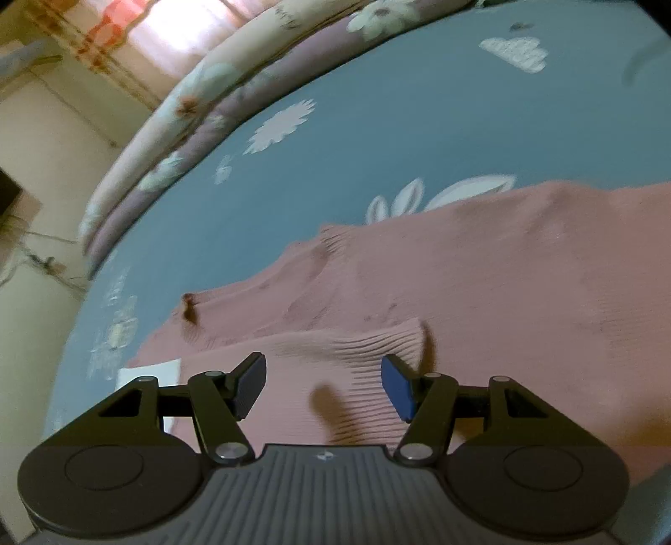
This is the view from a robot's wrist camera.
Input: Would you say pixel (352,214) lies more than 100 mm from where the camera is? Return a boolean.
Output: true
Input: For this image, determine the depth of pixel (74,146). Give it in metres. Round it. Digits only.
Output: 1.53
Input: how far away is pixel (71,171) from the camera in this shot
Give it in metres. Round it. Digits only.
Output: 1.49
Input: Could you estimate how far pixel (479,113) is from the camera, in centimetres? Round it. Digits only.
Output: 23
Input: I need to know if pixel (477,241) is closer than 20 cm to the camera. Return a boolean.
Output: true
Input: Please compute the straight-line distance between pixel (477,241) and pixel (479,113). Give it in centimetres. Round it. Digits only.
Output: 16
